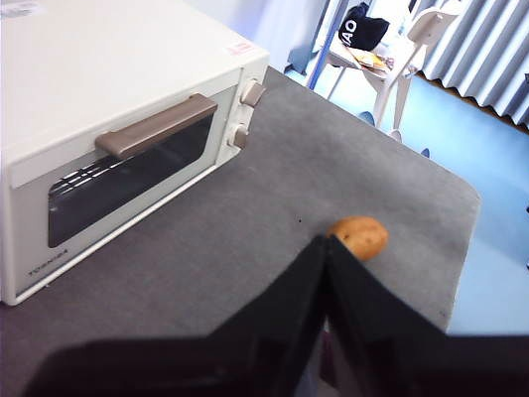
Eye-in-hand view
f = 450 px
Input: Q: how far are the fingertips from the handle in centimeters? Return JSON.
Output: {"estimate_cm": 32.3}
